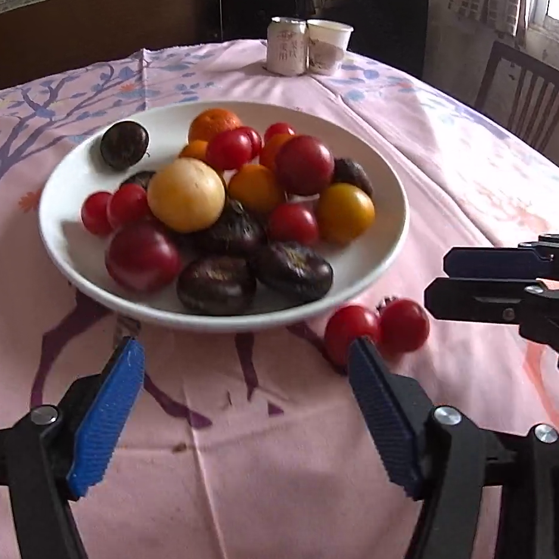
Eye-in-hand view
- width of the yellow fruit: 0.042 m.
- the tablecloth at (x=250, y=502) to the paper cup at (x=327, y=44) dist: 0.578 m.
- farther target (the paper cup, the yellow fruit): The paper cup.
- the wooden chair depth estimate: 0.677 m.
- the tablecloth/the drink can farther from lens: The drink can.
